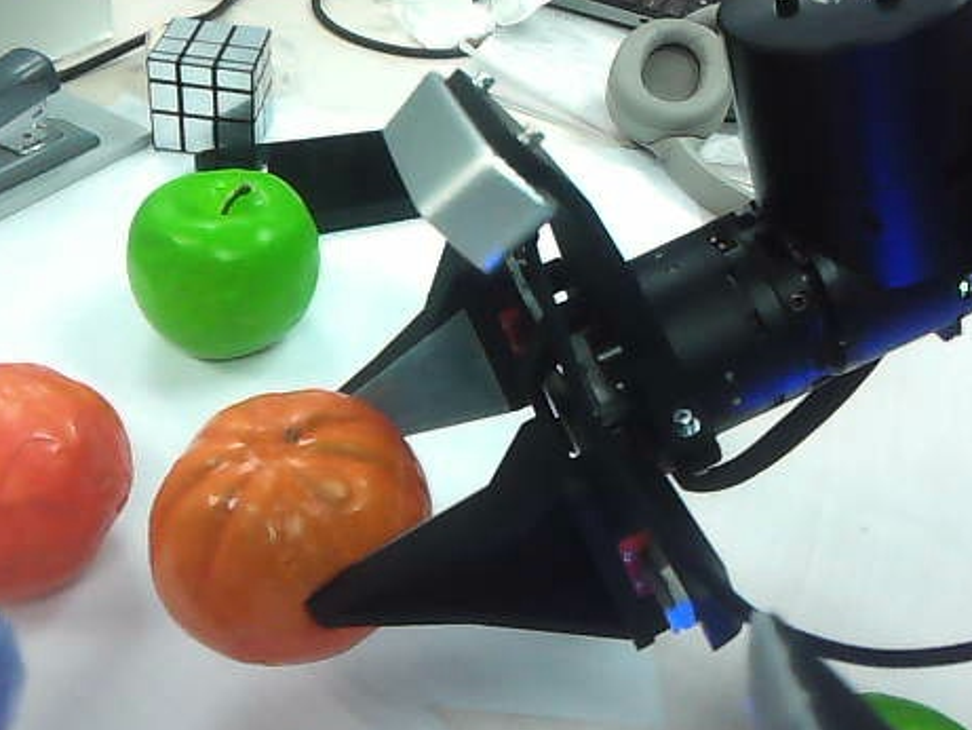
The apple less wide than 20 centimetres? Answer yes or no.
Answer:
Yes
